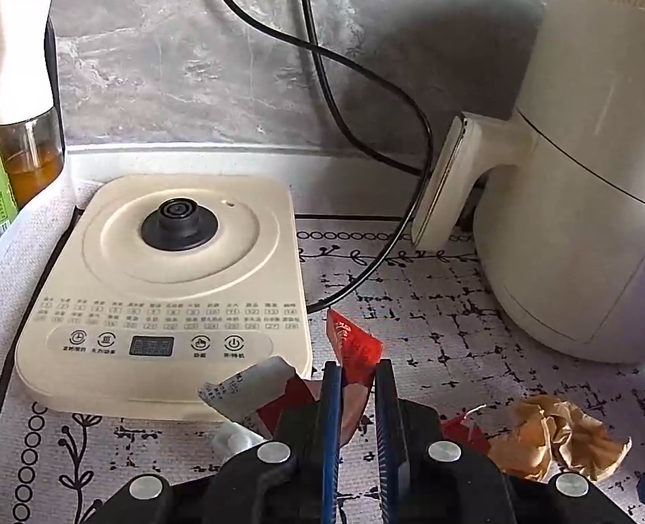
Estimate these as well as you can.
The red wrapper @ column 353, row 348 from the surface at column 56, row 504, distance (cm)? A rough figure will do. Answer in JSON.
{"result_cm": 17}
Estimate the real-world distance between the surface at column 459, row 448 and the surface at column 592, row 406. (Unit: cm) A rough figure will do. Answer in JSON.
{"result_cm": 23}
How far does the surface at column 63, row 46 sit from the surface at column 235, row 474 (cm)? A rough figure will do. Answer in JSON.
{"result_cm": 36}
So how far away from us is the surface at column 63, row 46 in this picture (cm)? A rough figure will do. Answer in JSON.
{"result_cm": 27}
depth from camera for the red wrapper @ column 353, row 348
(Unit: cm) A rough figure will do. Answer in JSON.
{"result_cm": 14}
